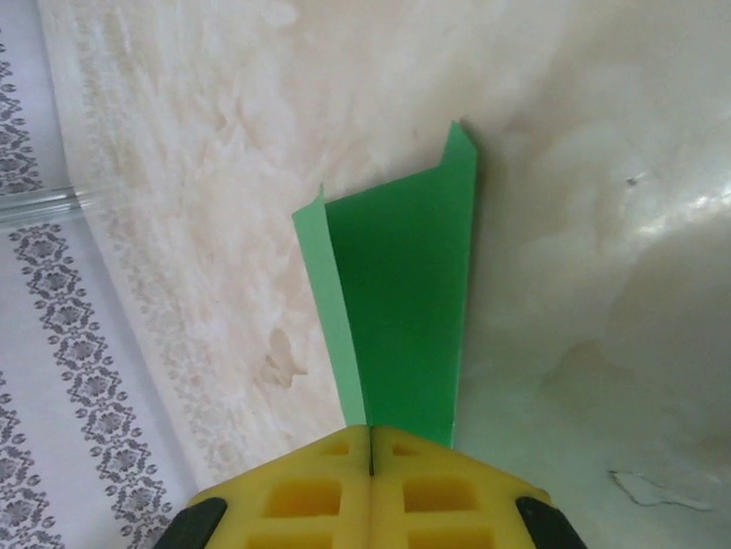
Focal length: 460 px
Between the folded green layers at (405, 308) and the spot at pixel (127, 190), the one lying at greater depth is the spot at pixel (127, 190).
When the spot at pixel (436, 174) and the spot at pixel (364, 168) are compared by camera distance, the farther is the spot at pixel (364, 168).
The distance from the camera to the spot at pixel (481, 411) comes out to 117 mm.
